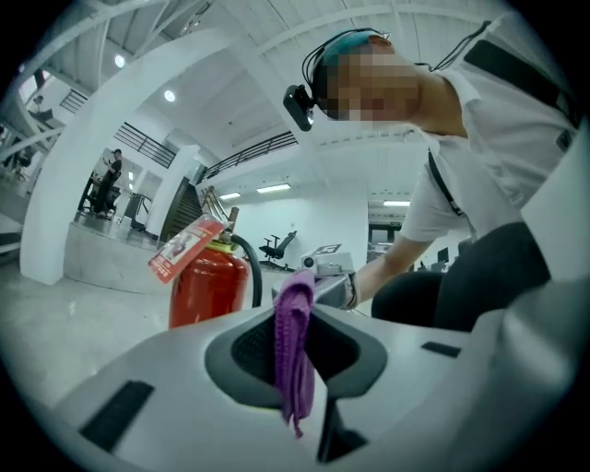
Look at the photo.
Between the point at (353, 182) and the cloth, which is nearer the lens?
Answer:
the cloth
The point at (376, 182) closer than the point at (194, 256)? (yes/no)
Answer:
No
What distance separates the point at (341, 147) from the camera in meters?
Answer:
Depth: 2.3 m.
Find the extinguisher and give the pixel.
Answer:
(206, 287)
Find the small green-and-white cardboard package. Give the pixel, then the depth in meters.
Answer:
I can't tell, because I don't see any small green-and-white cardboard package.
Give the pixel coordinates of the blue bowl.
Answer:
The camera can't see the blue bowl from here.
